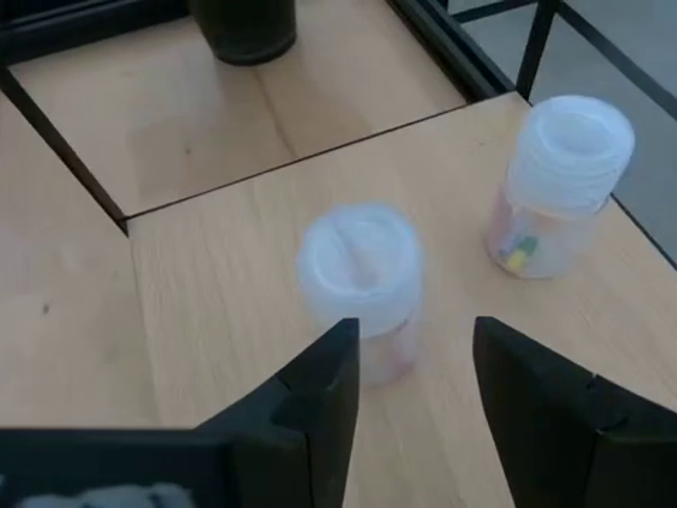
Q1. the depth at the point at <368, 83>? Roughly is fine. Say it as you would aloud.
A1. thirty centimetres

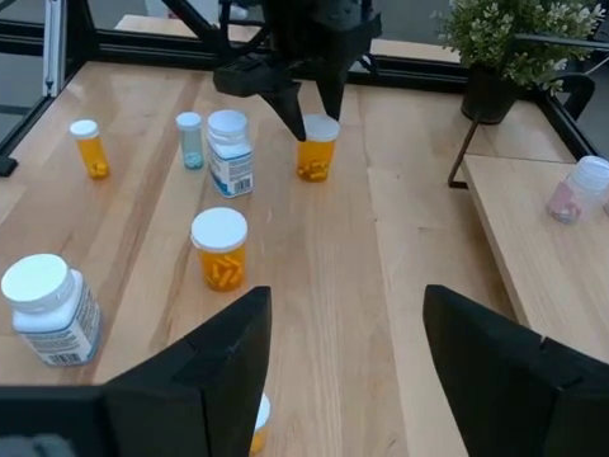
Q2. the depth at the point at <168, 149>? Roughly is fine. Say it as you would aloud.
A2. fifty centimetres

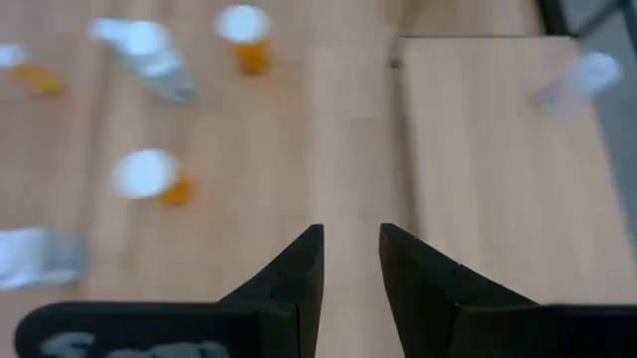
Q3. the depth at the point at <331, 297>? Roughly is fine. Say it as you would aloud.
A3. thirty-two centimetres

